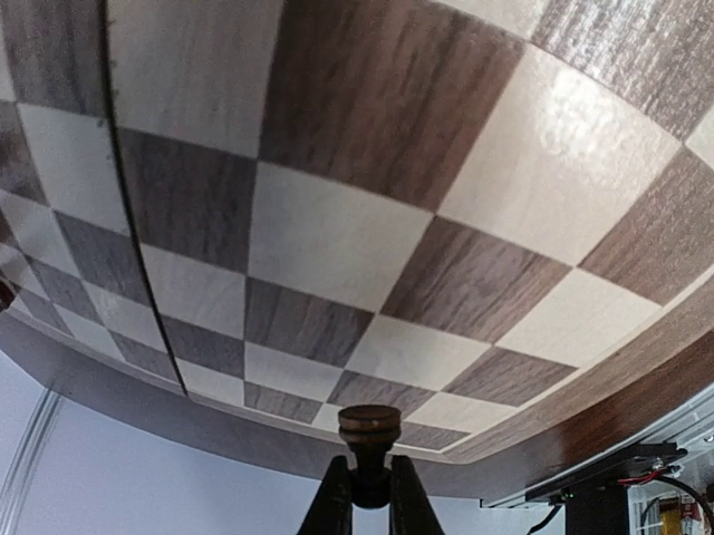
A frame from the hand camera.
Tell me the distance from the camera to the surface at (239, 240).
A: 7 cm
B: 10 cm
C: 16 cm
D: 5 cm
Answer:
A
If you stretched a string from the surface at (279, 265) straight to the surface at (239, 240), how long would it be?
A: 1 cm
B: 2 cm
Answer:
A
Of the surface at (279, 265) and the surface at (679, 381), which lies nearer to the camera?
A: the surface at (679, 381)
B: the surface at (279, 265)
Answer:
B
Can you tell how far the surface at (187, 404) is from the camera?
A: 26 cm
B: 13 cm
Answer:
A
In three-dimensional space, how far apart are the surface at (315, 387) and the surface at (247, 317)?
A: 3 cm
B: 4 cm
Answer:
B
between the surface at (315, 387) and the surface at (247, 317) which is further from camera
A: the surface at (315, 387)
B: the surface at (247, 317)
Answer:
A
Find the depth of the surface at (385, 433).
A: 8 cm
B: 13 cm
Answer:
A
